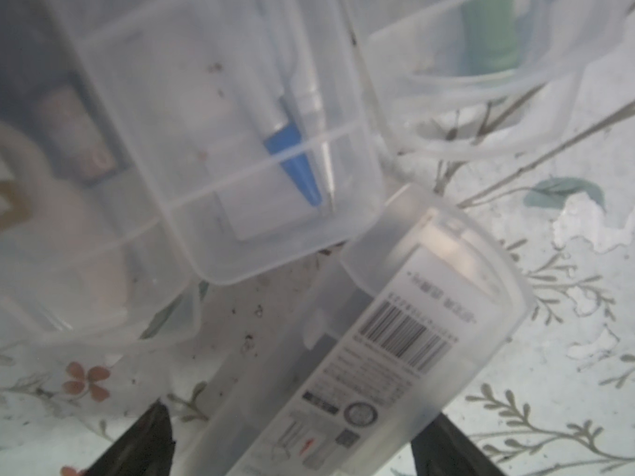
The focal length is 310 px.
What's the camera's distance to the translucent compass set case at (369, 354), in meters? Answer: about 0.075 meters
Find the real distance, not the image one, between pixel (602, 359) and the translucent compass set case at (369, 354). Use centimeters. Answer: about 8.1 centimeters
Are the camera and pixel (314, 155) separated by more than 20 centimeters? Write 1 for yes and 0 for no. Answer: 0
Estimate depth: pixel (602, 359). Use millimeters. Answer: about 102 millimeters
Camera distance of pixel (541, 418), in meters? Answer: about 0.109 meters
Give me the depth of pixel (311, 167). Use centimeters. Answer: about 6.7 centimeters
